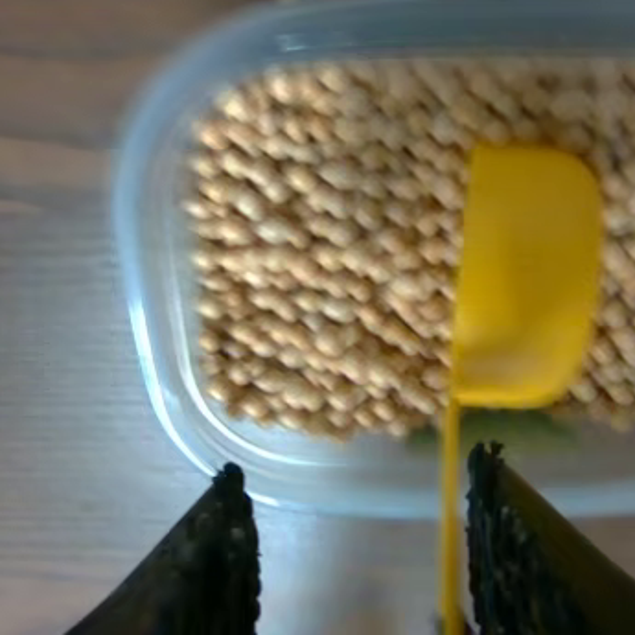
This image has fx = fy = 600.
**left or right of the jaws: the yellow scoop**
Easy: right.

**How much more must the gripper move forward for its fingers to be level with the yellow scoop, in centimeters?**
4.7 cm forward.

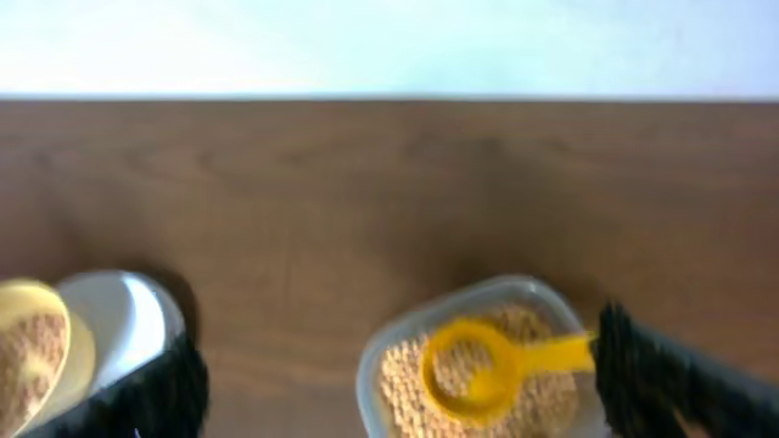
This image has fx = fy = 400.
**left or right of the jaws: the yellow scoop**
Easy: right.

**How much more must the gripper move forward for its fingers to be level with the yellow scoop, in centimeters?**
11.3 cm forward.

